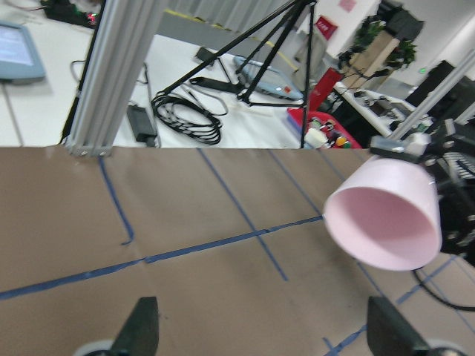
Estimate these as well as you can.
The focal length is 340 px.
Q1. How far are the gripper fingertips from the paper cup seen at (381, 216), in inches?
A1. 6.5 inches away.

